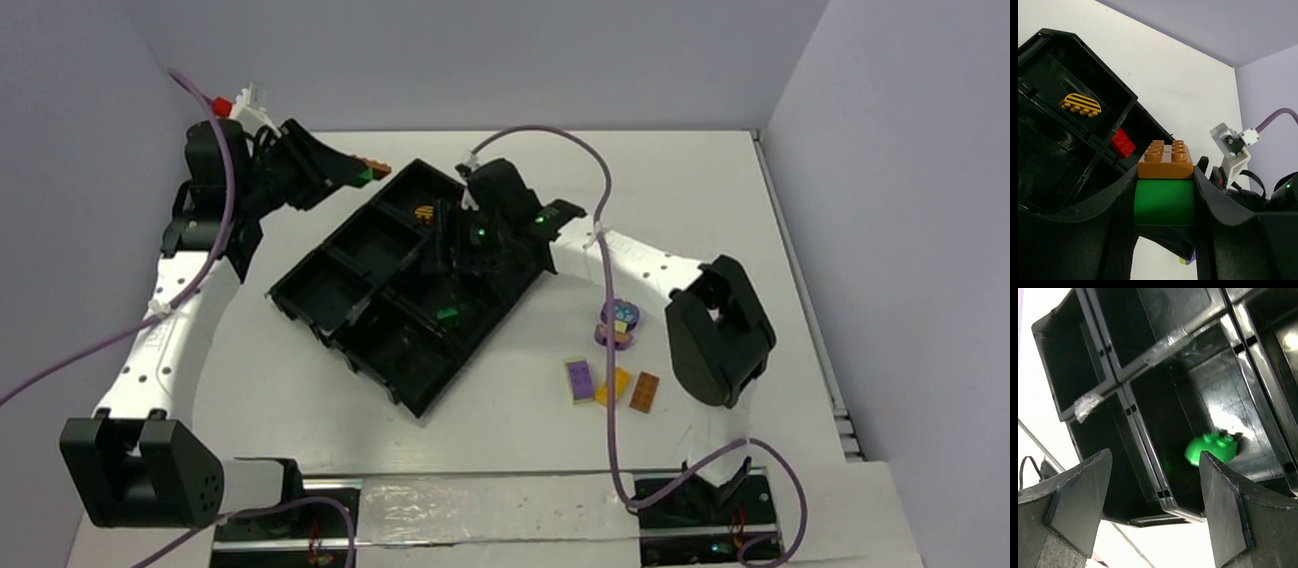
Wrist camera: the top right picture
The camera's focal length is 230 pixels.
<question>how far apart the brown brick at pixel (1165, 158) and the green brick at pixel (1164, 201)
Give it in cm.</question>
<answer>2.7 centimetres</answer>
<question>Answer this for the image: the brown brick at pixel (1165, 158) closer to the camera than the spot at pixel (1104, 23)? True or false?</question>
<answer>True</answer>
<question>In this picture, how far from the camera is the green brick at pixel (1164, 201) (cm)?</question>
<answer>11.4 centimetres</answer>
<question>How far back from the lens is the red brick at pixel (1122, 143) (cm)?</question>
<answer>45.7 centimetres</answer>
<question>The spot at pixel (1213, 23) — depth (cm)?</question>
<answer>60.3 centimetres</answer>
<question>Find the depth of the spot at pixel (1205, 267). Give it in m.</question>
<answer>0.066 metres</answer>
